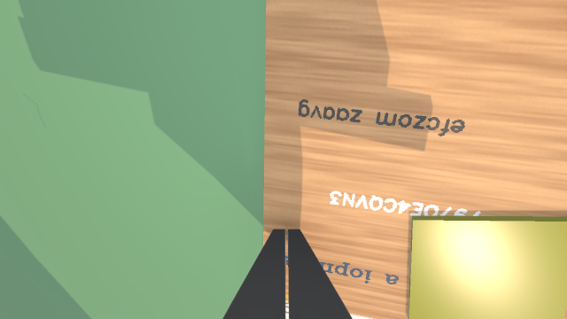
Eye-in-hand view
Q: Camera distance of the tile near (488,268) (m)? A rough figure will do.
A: The depth is 0.12 m.
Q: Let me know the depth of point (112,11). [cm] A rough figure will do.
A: Somewhere near 11 cm.
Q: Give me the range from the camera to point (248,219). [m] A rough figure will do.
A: 0.14 m from the camera.
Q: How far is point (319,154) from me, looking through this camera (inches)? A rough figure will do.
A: It's 5 in away.
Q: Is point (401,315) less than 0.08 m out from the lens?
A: No
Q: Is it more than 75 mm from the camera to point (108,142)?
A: Yes
